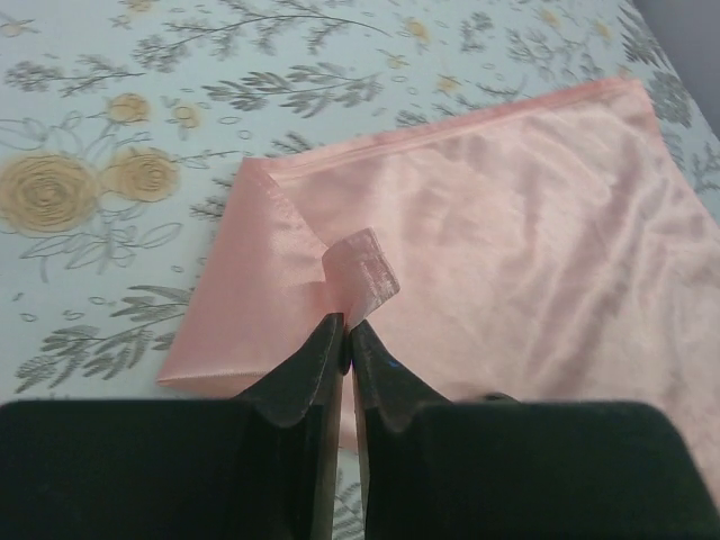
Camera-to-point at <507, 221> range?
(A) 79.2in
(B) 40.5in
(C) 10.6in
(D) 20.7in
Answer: C
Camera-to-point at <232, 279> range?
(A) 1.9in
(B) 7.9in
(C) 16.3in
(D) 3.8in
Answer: B
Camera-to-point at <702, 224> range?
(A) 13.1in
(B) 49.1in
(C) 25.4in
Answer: A
